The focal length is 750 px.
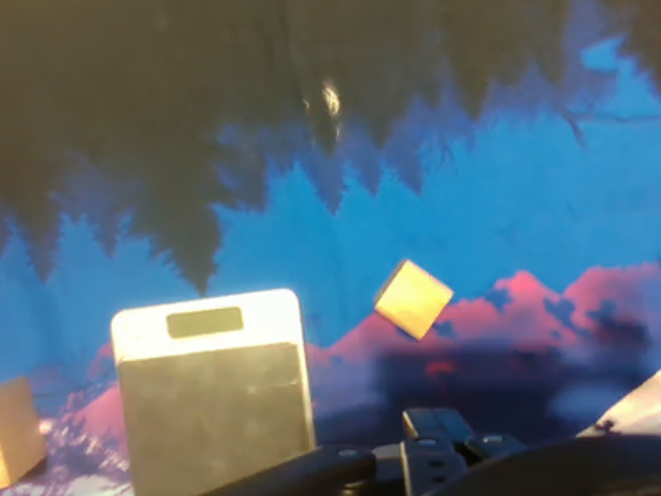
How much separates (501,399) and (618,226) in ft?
0.384

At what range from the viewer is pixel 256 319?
0.423 meters

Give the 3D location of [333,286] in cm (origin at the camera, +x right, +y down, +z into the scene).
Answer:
(0.1, 2.2, 43.0)

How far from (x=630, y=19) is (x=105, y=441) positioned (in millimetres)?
379

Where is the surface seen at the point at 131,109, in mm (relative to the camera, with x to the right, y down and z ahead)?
(-113, -79, 426)

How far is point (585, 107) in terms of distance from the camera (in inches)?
16.75

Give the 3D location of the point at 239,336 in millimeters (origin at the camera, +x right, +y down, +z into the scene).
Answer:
(-51, 50, 423)

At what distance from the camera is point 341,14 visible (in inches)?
16.65

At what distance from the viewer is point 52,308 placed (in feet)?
1.415

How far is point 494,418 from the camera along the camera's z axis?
1.418 feet

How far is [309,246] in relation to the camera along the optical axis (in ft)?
1.407

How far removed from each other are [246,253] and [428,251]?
0.103 metres

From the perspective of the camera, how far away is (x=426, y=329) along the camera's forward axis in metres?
0.430

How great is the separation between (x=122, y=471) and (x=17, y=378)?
8.1cm

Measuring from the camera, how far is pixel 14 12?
0.423 meters

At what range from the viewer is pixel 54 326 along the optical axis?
432 millimetres

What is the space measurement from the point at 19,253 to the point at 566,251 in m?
0.311

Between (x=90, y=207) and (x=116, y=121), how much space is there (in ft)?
0.169
